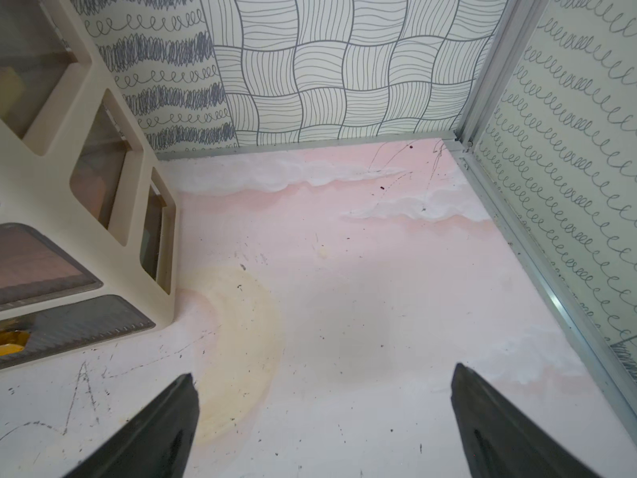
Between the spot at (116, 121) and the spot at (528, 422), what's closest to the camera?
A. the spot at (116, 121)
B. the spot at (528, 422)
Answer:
B
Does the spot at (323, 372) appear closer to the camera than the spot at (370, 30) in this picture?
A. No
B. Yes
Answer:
B
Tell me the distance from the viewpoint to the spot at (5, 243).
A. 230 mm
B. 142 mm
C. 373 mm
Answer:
B
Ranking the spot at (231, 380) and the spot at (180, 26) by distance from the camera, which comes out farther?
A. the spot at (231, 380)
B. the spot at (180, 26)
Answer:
B
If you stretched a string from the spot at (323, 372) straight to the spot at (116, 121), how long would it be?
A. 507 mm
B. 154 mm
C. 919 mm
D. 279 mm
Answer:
D
